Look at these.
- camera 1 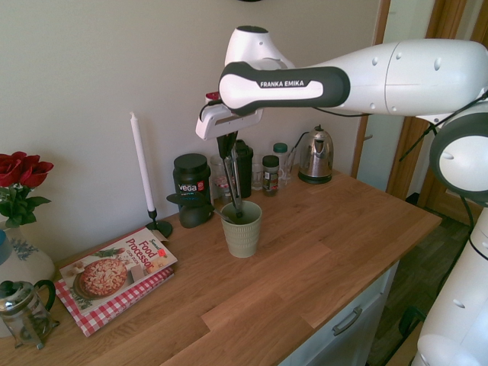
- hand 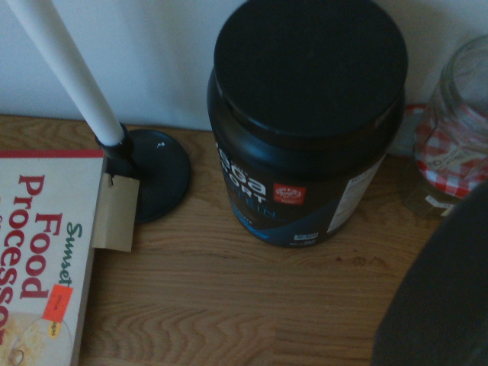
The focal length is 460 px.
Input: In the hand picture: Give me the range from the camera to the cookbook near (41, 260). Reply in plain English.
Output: Around 43.0 centimetres.
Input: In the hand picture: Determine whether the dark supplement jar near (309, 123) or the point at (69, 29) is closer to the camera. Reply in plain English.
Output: Going with the dark supplement jar near (309, 123).
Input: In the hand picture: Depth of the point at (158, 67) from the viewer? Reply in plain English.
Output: It's 42.0 centimetres away.
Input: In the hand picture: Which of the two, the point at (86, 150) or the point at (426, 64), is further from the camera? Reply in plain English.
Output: That's the point at (86, 150).
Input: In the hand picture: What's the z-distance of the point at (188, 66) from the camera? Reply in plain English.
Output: The point at (188, 66) sits about 41.4 centimetres away.
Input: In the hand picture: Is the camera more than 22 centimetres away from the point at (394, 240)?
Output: yes
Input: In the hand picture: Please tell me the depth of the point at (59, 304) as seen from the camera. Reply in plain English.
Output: The camera is 41.3 centimetres from the point at (59, 304).
